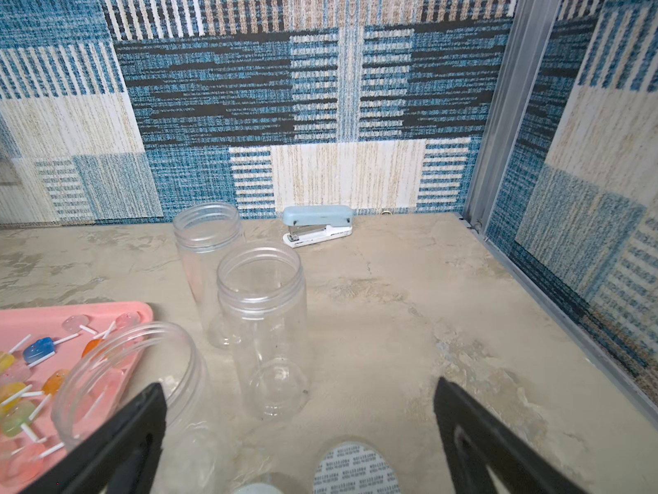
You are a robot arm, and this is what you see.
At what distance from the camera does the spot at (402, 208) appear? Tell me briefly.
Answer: Close to 52.7 cm.
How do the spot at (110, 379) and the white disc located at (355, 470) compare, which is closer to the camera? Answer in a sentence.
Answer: It looks like the white disc located at (355, 470) is nearer.
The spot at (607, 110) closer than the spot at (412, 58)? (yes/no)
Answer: yes
